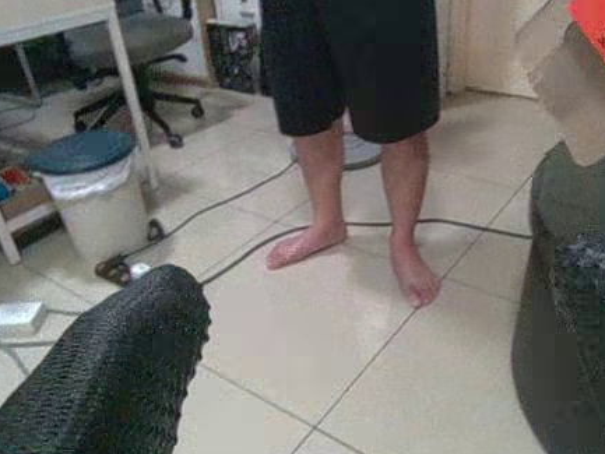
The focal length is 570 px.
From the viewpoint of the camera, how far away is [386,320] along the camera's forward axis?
51.01 inches

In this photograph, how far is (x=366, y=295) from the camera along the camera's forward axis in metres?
1.381

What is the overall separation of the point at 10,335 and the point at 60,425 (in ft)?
4.880

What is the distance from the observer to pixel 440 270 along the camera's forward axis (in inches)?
56.53

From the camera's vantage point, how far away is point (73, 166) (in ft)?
4.709

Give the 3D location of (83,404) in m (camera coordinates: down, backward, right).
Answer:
(0.020, -0.066, -0.025)

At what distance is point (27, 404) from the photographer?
6.6cm

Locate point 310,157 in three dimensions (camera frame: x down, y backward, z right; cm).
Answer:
(-16.9, -139.6, 2.2)

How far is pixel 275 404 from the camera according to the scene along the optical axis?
112.0 centimetres

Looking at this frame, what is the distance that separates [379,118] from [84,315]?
1124 mm

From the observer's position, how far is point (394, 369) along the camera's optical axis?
1168 millimetres

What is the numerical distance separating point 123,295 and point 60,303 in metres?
1.510

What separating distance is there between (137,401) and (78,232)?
5.199 ft

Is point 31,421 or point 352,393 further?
point 352,393

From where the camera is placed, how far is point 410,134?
1180 mm

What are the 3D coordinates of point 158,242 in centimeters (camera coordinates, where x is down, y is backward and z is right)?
(4.5, -166.5, -41.1)

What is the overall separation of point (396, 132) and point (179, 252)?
74.2cm

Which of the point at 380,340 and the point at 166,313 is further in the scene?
the point at 380,340

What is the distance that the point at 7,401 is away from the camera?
0.071 m
